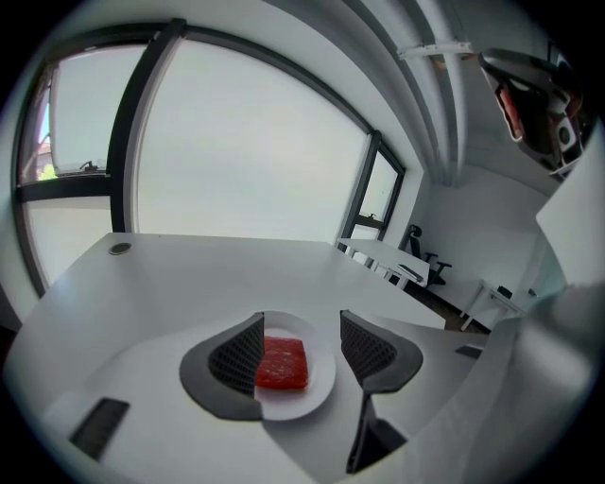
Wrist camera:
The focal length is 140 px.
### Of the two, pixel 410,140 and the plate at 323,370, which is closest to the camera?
plate at 323,370

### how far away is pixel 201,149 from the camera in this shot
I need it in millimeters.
547

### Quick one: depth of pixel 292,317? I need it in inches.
8.6

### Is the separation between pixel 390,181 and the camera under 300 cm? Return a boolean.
True

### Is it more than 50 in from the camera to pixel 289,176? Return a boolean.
False

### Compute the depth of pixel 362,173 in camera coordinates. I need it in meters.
1.192

